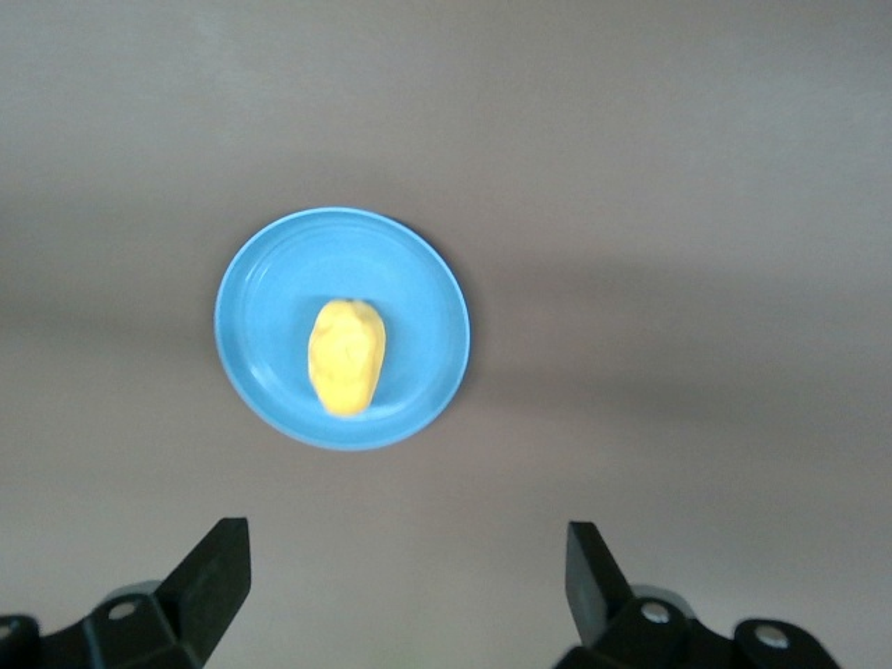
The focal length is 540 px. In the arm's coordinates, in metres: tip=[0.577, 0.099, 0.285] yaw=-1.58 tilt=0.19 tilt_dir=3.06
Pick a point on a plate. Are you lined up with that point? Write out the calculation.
Plate: at (418, 307)
Spot straight below the gripper: (435, 310)
Offset right in the image ≈ -0.014 m
Offset up in the image ≈ 0.002 m
Image right, in the arm's axes = (cos(yaw), sin(yaw)) = (cos(-1.58), sin(-1.58)) = (-0.009, -1.000)
Image up, in the arm's axes = (-sin(yaw), cos(yaw)) = (1.000, -0.009)
Move = offset right · image right + offset up · image up = -0.014 · (-0.009, -1.000) + 0.002 · (1.000, -0.009) = (0.002, 0.014) m
Goal = tip + move = (0.577, 0.099) + (0.002, 0.014) = (0.579, 0.113) m
Length of the move = √(0.002² + 0.014²) = 0.014 m
Lined up (within 0.02 m)? 0.014 < 0.02, so yes
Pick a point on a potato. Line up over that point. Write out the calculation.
Potato: at (346, 356)
Spot straight below the gripper: (435, 310)
Offset right in the image ≈ -0.065 m
Offset up in the image ≈ -0.023 m
Image right, in the arm's axes = (cos(yaw), sin(yaw)) = (cos(-1.58), sin(-1.58)) = (-0.009, -1.000)
Image up, in the arm's axes = (-sin(yaw), cos(yaw)) = (1.000, -0.009)
Move = offset right · image right + offset up · image up = -0.065 · (-0.009, -1.000) + (-0.023) · (1.000, -0.009) = (-0.022, 0.065) m
Goal = tip + move = (0.577, 0.099) + (-0.022, 0.065) = (0.555, 0.164) m
Length of the move = √((-0.022)² + 0.065²) = 0.069 m
Lined up already (within 0.02 m)? 0.069 ≥ 0.02, so no
